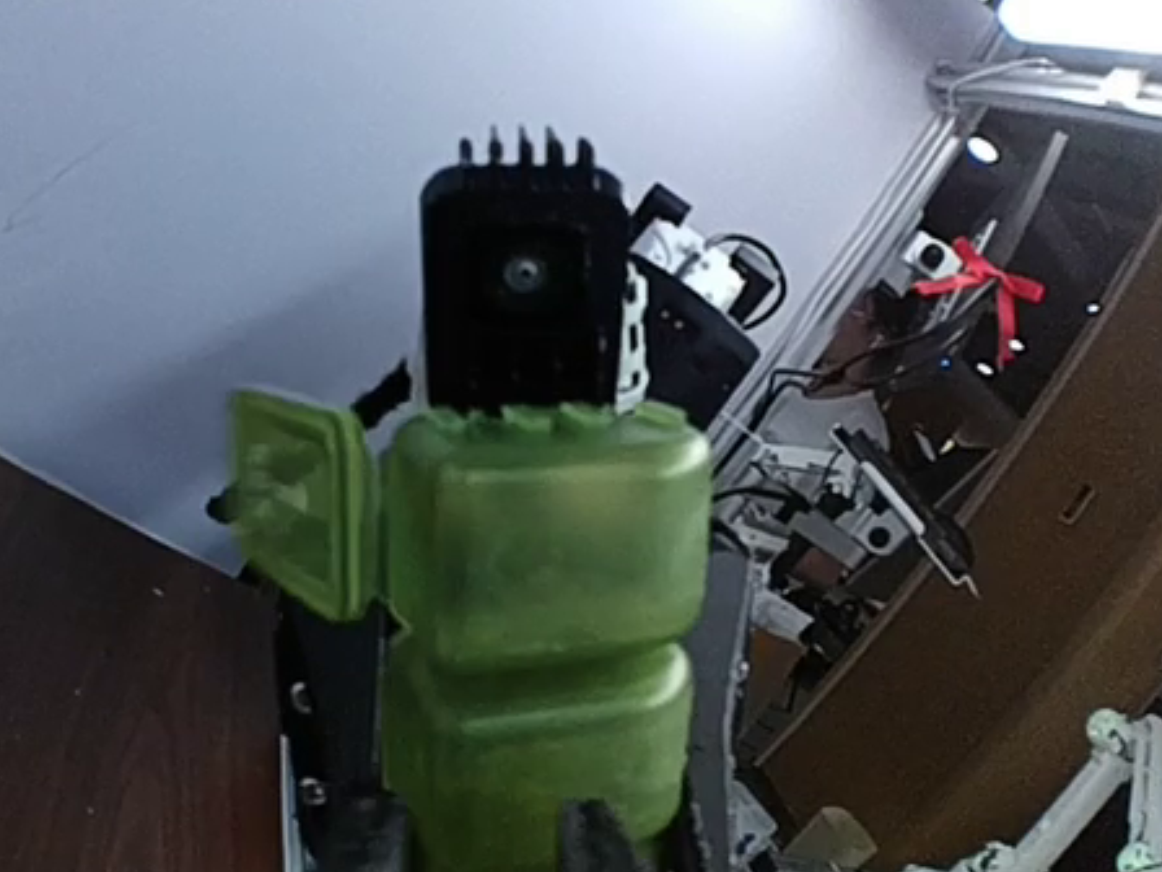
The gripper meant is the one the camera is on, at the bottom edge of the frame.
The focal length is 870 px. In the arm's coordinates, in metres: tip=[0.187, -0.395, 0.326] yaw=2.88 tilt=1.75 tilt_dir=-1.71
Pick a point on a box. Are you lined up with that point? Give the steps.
Box: at (540, 624)
Going straight down, the gripper lands at: (482, 839)
Error right in the picture ≈ -0.008 m, after correcting for the viewing angle (in raw pixels, the point is right of the landing spot)
Error up in the picture ≈ 0.007 m
Picture right, in the arm's axes = (cos(yaw), sin(yaw)) = (cos(2.88), sin(2.88)) = (-0.966, 0.259)
Picture up, in the arm's axes = (-sin(yaw), cos(yaw)) = (-0.259, -0.966)
Move = error right × picture right + error up × picture up = -0.008 × (-0.966, 0.259) + 0.007 × (-0.259, -0.966) = (0.006, -0.009) m
New position = tip + move = (0.187, -0.395) + (0.006, -0.009) = (0.193, -0.404) m
Distance to move = √(0.006² + (-0.009)²) = 0.011 m
Lined up (within 0.02 m)? 0.011 < 0.02, so yes
